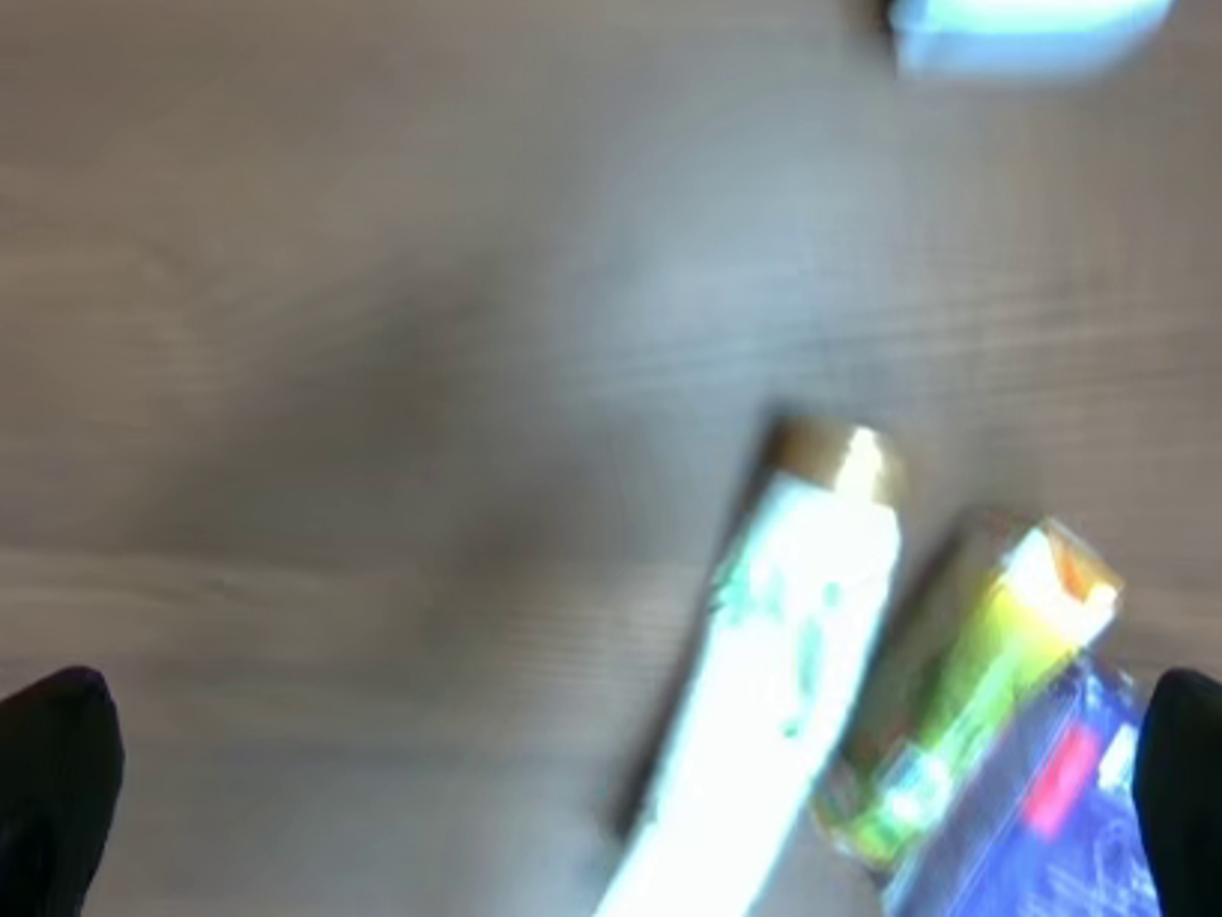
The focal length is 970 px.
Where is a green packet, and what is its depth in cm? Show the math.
Pixel: (1014, 613)
Opposite edges: (891, 635), (1003, 729)
Size in pixels = √((1003 - 891)² + (729 - 635)²) = 146 px
Physical size ≈ 5.4 cm
Distance = focal length × physical size / size in pixels = 970 × 5.4 / 146 = 35.9 cm
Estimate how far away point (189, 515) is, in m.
0.379
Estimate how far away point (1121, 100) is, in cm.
38.6
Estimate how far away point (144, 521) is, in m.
0.379
